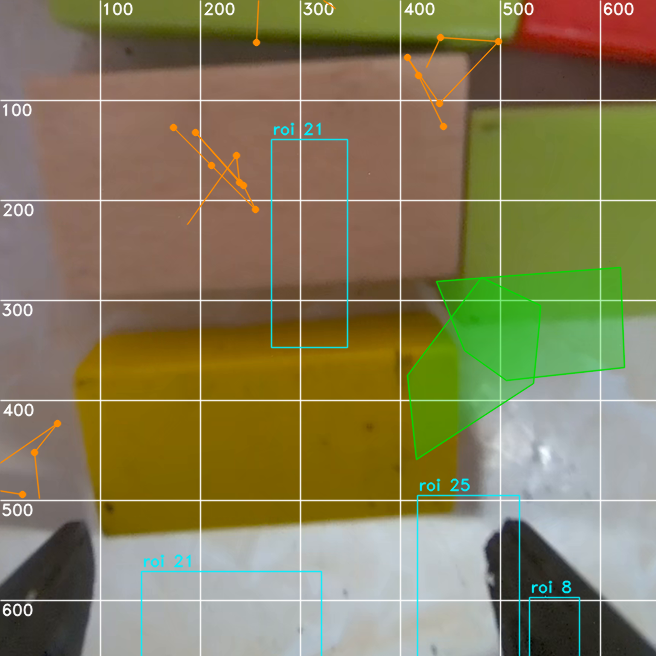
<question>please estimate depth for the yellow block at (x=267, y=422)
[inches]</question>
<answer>Approximately 3.2 in.</answer>
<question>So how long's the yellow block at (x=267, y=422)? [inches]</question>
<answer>Approximately 2.4 in.</answer>
